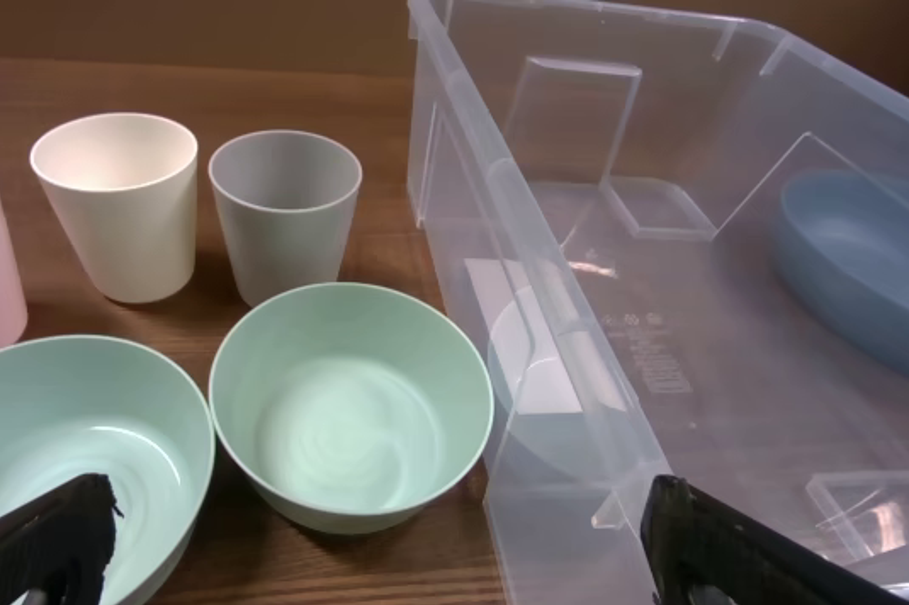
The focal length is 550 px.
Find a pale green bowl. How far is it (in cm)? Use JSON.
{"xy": [352, 398], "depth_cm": 28.1}
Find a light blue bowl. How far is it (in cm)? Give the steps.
Pixel: (850, 231)
Edge pixels: (849, 172), (849, 339)
Size in the image = 339 − 172 = 167 px
Physical size ≈ 10.5 cm
Distance = focal length × physical size / size in the image = 550 × 10.5 / 167 = 34.6 cm
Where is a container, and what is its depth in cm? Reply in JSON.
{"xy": [621, 124], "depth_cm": 42.9}
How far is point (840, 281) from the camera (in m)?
0.34
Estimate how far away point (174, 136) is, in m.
0.30
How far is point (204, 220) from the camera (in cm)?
37.2
